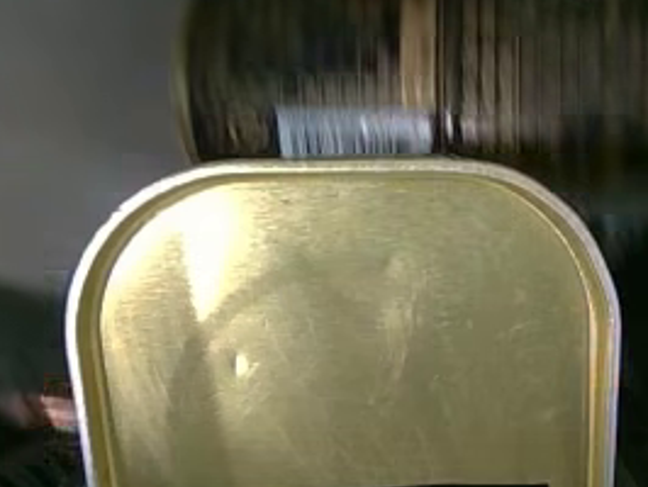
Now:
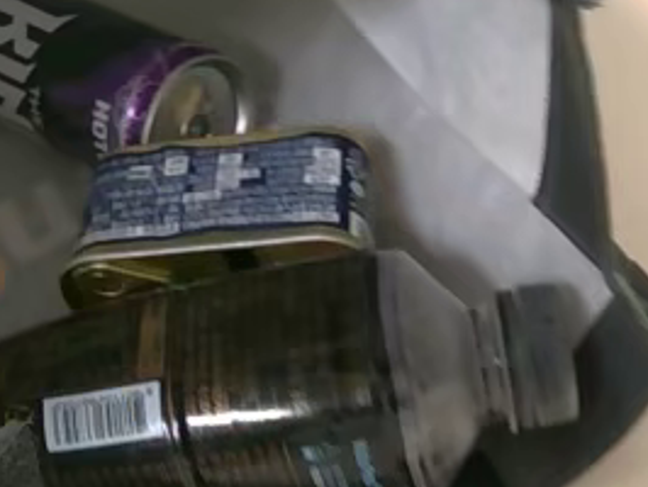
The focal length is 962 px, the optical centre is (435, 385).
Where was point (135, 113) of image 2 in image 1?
out of view
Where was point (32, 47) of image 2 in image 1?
out of view
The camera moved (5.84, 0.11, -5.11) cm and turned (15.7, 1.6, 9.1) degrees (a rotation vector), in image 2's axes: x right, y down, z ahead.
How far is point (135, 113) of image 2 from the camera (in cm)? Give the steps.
Match in image 1: out of view, so can't triangulate
Depth by eye ≈ 31.5 cm
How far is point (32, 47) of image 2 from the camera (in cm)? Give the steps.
Match in image 1: out of view, so can't triangulate
Depth by eye ≈ 33.1 cm
